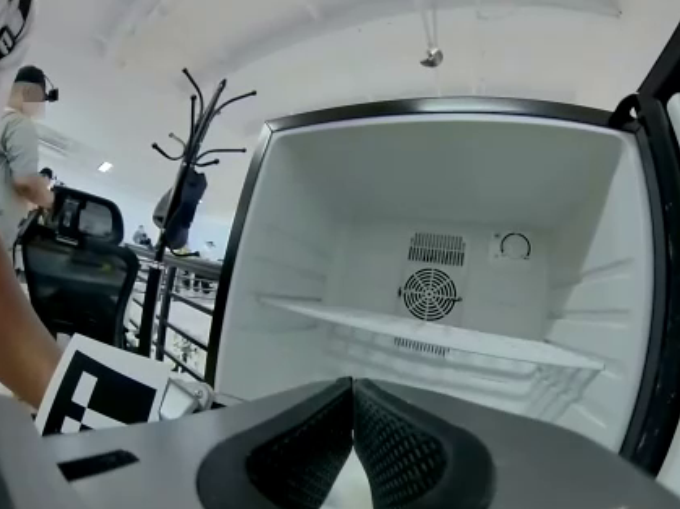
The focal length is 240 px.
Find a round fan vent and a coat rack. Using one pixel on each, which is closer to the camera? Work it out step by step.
Round fan vent: at (426, 295), depth: about 39.3 cm
Coat rack: at (193, 148), depth: about 88.1 cm
Comparison: 39.3 < 88.1
Closer: round fan vent
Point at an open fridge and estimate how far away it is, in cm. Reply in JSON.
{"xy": [429, 227], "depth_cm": 41.2}
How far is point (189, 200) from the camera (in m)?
0.847
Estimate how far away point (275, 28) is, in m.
2.294
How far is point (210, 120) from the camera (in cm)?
92.8
